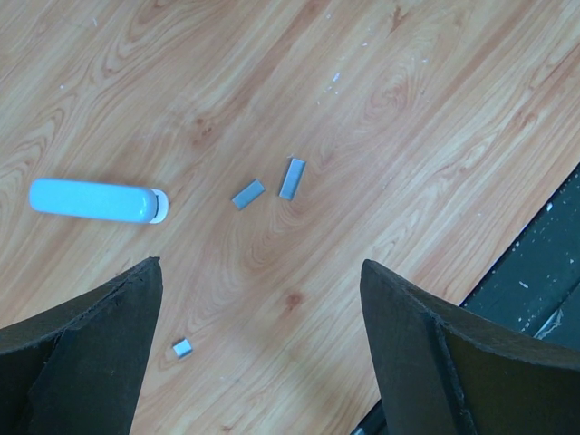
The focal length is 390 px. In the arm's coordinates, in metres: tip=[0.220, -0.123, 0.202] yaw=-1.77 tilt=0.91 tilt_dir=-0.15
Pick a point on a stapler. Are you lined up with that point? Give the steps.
Stapler: at (94, 199)
Going straight down, the gripper lands at: (273, 244)
Error right in the image ≈ -0.137 m
Error up in the image ≈ 0.035 m
Image right, in the arm's axes = (cos(yaw), sin(yaw)) = (cos(-1.77), sin(-1.77)) = (-0.198, -0.980)
Image up, in the arm's axes = (-sin(yaw), cos(yaw)) = (0.980, -0.198)
Move = error right * image right + error up * image up = -0.137 * (-0.198, -0.980) + 0.035 * (0.980, -0.198) = (0.061, 0.127) m
Target = tip + move = (0.220, -0.123) + (0.061, 0.127) = (0.281, 0.004) m
Distance to move = sqrt(0.061^2 + 0.127^2) = 0.141 m
Lined up (within 0.02 m)? 0.141 >= 0.02, so no
